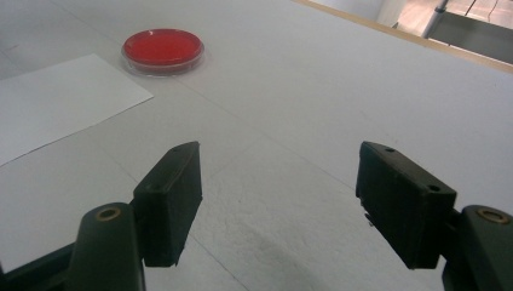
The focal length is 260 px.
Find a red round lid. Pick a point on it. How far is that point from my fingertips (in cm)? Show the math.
Where the fingertips would meet: at (276, 160), depth ~ 11.2 cm
Red round lid: at (162, 46), depth ~ 26.6 cm
Ahead = object depth - fingertip depth = 26.6 - 11.2 = 15.4 cm
Right of the fingertips ~ -10.3 cm
Down from the fingertips ~ -10.6 cm
Straight-line distance = sqrt(ahead**2 + right**2 + down**2) = sqrt(15.4**2 + (-10.3)**2 + (-10.6)**2) = 21.3 cm
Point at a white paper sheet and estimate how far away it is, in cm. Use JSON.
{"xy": [59, 100], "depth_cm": 21.3}
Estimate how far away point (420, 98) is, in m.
0.262
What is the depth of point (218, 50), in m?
0.297
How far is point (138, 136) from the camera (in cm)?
19.2
